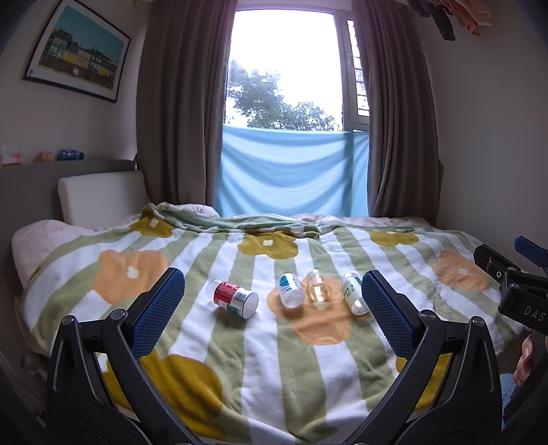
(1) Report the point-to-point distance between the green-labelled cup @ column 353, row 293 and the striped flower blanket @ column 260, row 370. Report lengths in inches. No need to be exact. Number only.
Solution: 11
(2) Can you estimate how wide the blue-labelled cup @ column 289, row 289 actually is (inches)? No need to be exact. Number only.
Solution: 2
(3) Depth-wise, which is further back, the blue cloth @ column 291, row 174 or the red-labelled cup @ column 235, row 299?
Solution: blue cloth
